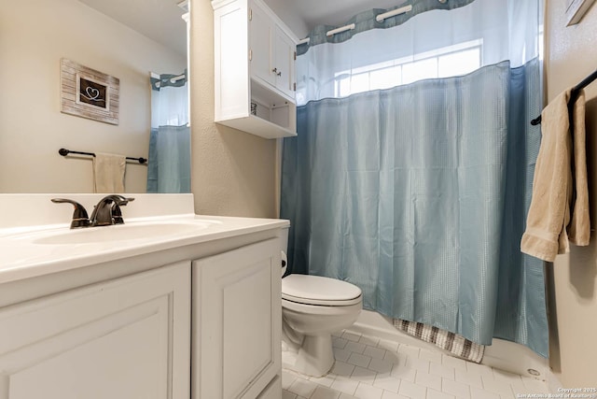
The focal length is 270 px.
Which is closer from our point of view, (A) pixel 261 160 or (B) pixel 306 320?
(B) pixel 306 320

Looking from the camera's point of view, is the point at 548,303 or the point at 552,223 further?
the point at 548,303

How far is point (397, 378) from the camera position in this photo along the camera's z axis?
4.44 ft

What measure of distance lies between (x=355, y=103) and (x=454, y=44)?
590 millimetres

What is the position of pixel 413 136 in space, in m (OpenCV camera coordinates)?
(0.67, -0.36, 1.56)

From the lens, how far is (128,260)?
21.5 inches

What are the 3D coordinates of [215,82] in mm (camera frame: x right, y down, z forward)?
(-422, -590, 1362)

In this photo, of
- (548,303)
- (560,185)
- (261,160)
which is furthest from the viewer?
(261,160)

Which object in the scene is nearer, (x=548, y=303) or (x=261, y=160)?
(x=548, y=303)

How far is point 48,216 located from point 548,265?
2.04 meters

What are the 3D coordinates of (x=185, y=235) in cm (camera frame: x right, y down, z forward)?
(-28, 9, 66)

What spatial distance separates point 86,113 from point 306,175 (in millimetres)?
1270

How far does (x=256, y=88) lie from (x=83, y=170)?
36.7 inches

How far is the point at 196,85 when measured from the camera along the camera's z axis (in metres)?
1.31

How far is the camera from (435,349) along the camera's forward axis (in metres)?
1.58

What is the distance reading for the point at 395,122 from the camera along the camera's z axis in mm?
1609

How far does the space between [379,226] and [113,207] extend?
1360 millimetres

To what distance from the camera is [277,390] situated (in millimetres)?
1019

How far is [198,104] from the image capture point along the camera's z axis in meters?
1.31

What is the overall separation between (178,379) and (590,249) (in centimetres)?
132

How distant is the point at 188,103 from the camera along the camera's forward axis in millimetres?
1270

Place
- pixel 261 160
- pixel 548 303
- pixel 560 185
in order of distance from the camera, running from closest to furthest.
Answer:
pixel 560 185 → pixel 548 303 → pixel 261 160

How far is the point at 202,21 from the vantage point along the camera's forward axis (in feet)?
4.31
